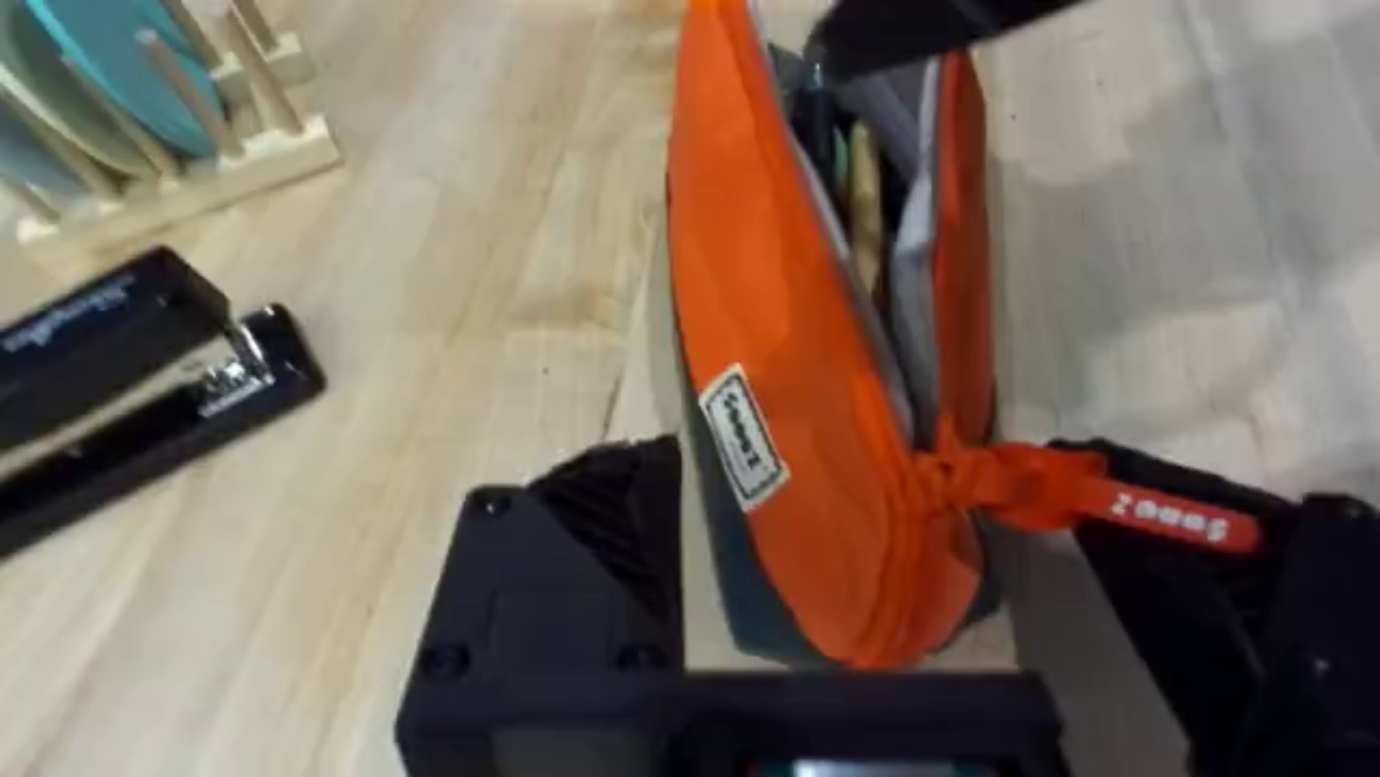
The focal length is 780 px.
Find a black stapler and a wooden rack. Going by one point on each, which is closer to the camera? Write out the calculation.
Black stapler: at (108, 335), depth ≈ 22.6 cm
Wooden rack: at (270, 154), depth ≈ 32.8 cm
Depths: 22.6 < 32.8
Answer: black stapler
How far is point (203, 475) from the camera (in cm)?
26.8
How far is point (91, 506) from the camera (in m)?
0.261
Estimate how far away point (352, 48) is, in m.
0.388
